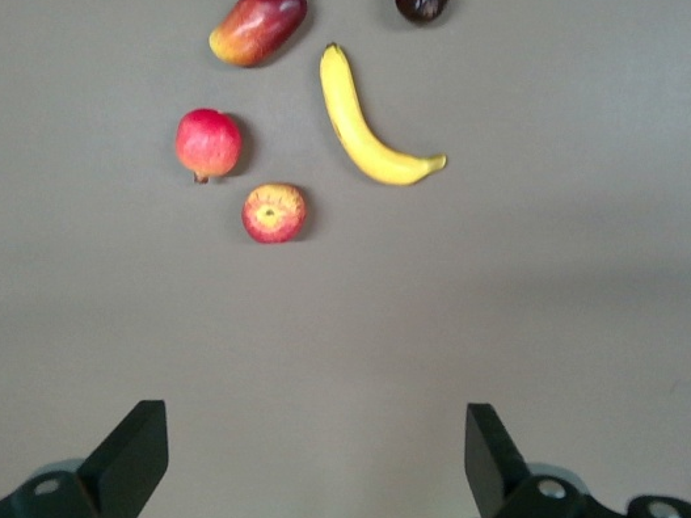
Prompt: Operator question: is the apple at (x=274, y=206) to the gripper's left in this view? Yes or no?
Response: Yes

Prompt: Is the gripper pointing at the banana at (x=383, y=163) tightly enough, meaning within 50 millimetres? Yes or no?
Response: No

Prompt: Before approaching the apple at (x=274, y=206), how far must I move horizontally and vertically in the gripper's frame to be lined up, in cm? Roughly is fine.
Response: The gripper should go 7 centimetres left and 6 centimetres up.

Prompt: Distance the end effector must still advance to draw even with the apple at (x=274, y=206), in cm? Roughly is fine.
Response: Roughly 42 centimetres.

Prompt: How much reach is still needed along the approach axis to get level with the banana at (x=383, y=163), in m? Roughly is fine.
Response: That'd be 0.43 metres.

